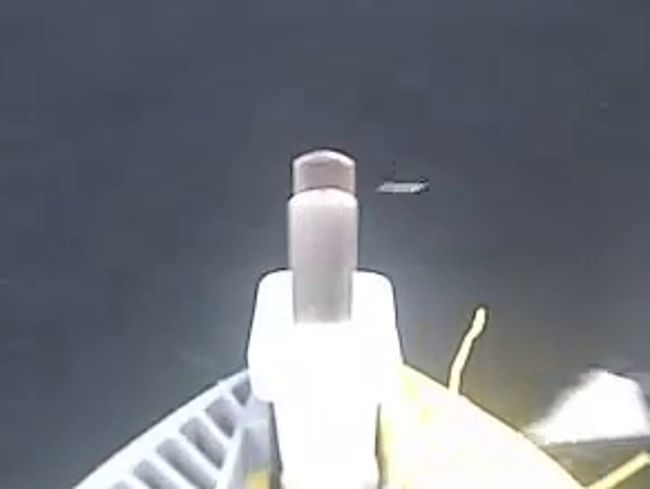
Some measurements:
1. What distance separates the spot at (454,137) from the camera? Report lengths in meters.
0.309 m
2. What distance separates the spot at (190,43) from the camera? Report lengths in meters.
0.305 m
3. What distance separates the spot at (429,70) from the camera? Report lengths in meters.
0.313 m
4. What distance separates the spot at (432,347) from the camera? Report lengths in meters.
0.295 m
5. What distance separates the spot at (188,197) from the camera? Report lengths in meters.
0.294 m
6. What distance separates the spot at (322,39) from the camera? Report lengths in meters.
0.311 m
